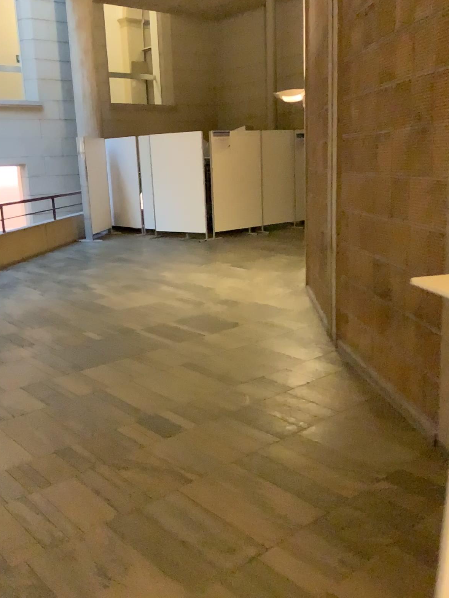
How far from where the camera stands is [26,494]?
2786 mm

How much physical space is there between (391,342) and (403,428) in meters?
0.56

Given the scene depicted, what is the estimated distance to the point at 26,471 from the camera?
2985mm

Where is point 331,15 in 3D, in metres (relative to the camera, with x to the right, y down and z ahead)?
(0.79, -2.10, 4.49)

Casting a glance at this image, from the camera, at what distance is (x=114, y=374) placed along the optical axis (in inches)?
168

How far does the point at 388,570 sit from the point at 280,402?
5.18ft

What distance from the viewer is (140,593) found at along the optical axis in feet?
6.98

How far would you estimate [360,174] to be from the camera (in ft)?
13.3

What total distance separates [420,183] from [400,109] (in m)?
0.46

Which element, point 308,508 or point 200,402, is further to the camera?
point 200,402

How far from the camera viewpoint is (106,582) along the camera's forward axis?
2.19 m

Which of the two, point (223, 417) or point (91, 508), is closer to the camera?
point (91, 508)

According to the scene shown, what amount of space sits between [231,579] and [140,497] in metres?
0.69

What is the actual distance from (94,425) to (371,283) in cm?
195

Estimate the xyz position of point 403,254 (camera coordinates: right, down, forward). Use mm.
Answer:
(1005, -250, 3430)

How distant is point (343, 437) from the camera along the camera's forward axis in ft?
10.5

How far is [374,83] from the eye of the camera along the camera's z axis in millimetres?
3637

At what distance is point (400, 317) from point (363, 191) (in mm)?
972

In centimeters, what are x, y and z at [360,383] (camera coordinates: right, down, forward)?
(89, 55, 401)

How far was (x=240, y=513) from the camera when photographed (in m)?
2.56
